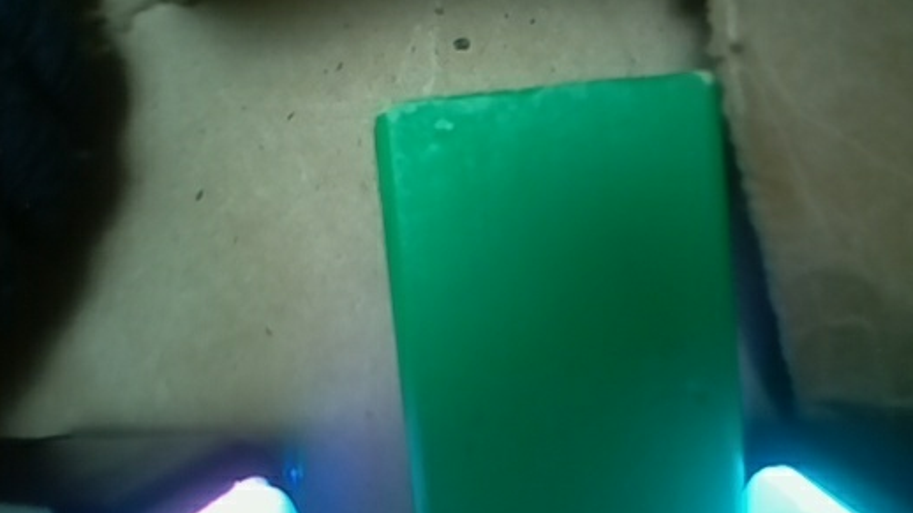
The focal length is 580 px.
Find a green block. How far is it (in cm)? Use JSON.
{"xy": [563, 372], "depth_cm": 5.5}
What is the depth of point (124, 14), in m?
0.062
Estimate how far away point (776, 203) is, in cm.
5.6
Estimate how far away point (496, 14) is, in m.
0.061
